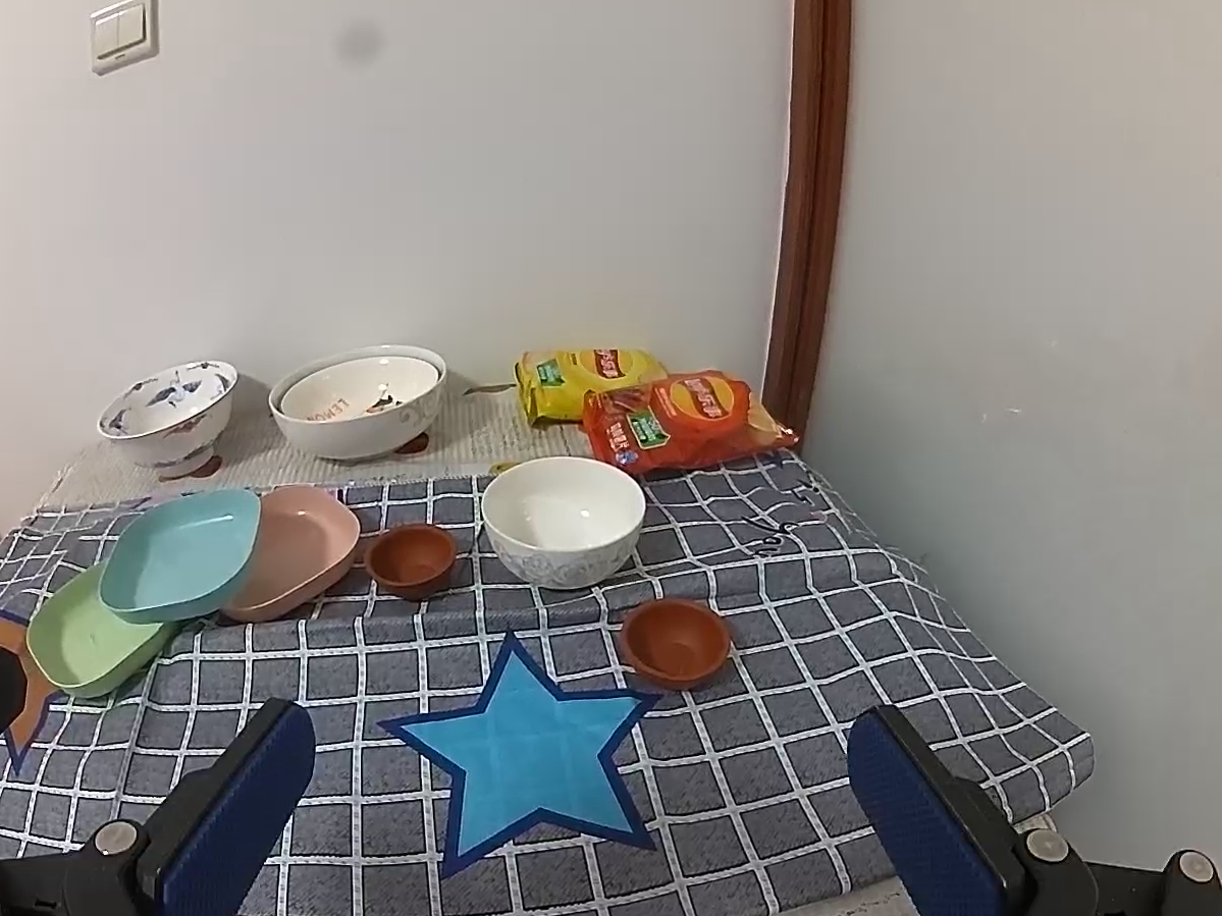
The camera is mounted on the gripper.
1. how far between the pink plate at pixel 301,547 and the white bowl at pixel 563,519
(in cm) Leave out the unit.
22.5
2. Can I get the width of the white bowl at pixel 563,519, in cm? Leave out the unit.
12.0
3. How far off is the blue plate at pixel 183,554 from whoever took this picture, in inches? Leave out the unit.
17.5
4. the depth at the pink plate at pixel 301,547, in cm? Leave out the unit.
49.6
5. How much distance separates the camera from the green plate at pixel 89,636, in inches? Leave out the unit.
16.0
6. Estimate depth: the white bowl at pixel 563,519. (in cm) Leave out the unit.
51.2
